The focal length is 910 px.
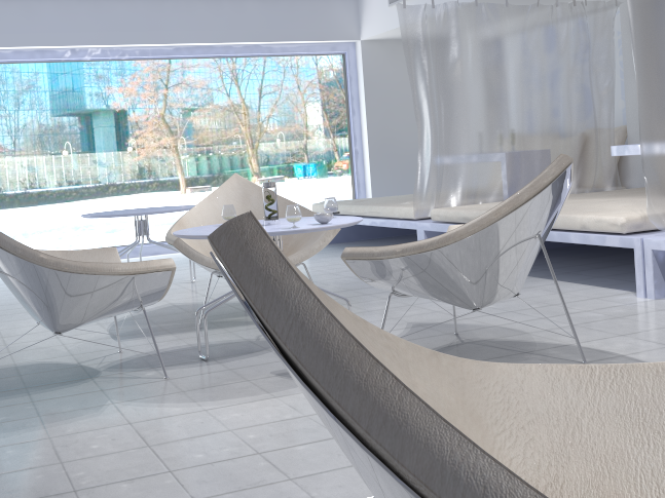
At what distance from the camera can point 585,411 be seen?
50.4 inches

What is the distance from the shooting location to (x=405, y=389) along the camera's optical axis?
670 mm

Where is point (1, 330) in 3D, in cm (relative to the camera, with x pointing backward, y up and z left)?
(-497, -44, 181)

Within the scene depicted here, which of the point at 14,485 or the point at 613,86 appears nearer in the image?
the point at 14,485

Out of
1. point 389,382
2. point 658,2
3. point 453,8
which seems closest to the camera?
point 389,382

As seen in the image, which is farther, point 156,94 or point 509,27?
point 156,94

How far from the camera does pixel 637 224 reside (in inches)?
183

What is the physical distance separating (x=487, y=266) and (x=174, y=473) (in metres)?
1.37

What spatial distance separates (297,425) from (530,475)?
5.46ft

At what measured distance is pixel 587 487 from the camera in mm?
1201

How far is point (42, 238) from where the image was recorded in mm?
9881

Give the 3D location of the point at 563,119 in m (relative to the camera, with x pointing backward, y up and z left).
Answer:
(-7.01, 1.00, -1.78)

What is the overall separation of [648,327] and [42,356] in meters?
2.66

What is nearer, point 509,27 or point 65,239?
point 509,27

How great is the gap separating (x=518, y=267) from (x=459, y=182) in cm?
329

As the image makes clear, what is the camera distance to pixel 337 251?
311 inches

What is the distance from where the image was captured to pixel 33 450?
8.98 feet

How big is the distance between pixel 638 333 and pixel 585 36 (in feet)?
12.6

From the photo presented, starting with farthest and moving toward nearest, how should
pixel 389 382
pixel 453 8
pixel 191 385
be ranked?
pixel 453 8 > pixel 191 385 > pixel 389 382

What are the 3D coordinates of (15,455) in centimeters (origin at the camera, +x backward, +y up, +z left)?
(-270, -61, 93)

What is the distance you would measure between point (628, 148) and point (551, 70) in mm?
1449

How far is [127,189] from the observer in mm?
10221

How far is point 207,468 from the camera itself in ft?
8.10
